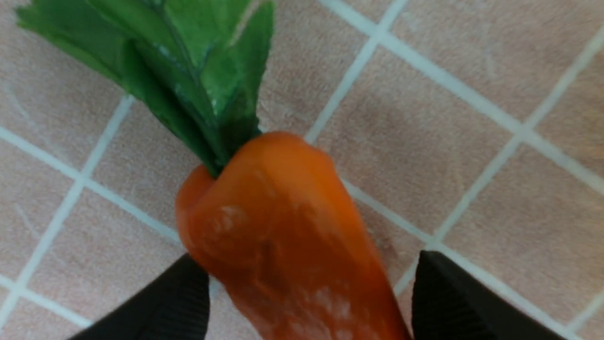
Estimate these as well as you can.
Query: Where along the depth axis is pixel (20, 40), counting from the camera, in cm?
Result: It's roughly 12.4 centimeters from the lens.
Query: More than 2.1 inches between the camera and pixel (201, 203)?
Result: yes
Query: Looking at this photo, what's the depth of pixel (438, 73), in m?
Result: Close to 0.129 meters.
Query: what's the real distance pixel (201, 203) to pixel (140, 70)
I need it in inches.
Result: Somewhere around 1.4 inches.
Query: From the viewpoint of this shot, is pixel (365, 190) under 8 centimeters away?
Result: no
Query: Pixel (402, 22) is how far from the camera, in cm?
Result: That's 12.6 centimeters.
